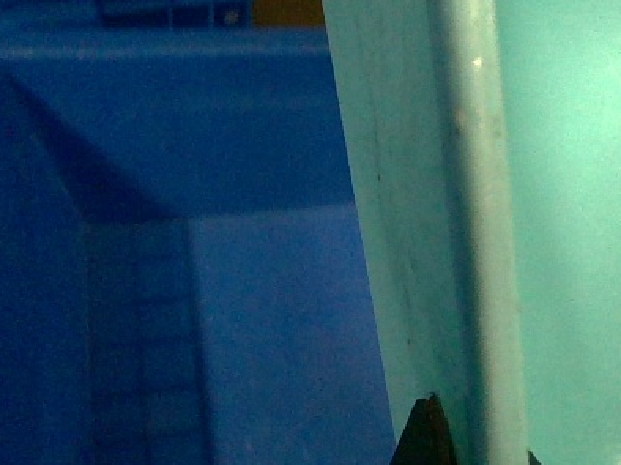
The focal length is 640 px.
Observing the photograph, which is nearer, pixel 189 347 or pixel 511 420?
pixel 511 420

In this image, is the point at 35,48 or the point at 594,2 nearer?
the point at 594,2

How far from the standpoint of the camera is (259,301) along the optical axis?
1.495 ft

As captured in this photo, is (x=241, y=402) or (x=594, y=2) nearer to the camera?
(x=594, y=2)

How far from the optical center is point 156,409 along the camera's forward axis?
42.2 centimetres

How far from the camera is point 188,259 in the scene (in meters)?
0.47

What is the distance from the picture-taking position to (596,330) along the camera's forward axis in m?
0.15

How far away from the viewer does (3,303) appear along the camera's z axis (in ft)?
0.96

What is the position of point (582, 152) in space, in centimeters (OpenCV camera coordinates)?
(6.4, -1.9, 14.5)

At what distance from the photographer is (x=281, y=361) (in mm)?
439

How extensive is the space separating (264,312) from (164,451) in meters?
0.11

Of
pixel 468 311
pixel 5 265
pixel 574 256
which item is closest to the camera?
pixel 468 311

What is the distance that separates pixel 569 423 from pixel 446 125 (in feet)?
0.37

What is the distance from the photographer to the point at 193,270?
1.518 ft

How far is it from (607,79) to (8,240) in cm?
26.9

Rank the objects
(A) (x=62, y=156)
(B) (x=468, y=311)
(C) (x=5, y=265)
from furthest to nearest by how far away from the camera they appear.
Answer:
(A) (x=62, y=156), (C) (x=5, y=265), (B) (x=468, y=311)

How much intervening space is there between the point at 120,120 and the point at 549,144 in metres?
0.28

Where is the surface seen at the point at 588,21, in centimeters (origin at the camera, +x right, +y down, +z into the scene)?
(6.5, -4.9, 14.5)

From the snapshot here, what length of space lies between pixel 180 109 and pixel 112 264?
0.467 feet

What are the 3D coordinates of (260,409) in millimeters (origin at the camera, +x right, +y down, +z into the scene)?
(-32, 117, 424)

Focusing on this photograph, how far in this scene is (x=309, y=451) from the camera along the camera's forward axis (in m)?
0.41

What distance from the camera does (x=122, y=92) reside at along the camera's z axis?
0.36 meters

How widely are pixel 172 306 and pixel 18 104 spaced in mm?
160
